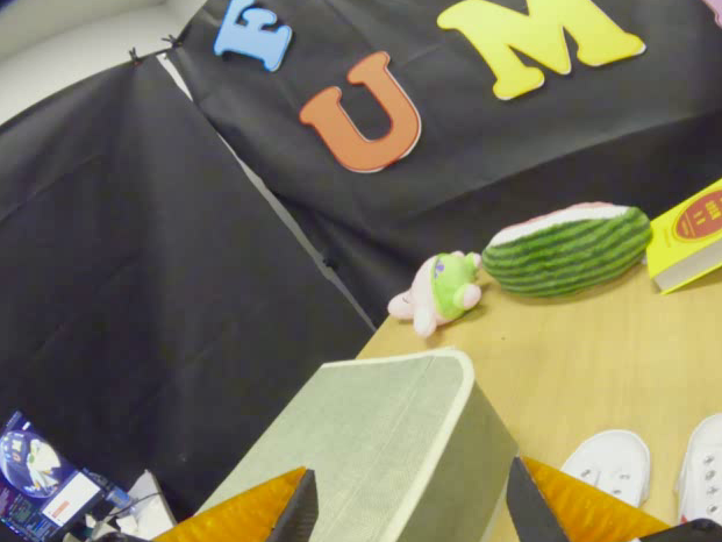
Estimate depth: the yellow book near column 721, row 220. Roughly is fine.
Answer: Around 330 mm
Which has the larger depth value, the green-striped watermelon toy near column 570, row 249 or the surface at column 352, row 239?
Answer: The surface at column 352, row 239
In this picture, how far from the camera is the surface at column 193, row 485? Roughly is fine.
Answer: Around 932 mm
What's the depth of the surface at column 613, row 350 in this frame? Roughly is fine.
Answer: Around 371 mm
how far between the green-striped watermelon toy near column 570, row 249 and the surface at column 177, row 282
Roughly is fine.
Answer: Around 1013 mm
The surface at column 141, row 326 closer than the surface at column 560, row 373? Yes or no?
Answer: No
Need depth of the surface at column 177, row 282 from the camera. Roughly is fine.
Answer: Around 1048 mm
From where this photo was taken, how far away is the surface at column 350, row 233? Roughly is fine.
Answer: Around 1182 mm
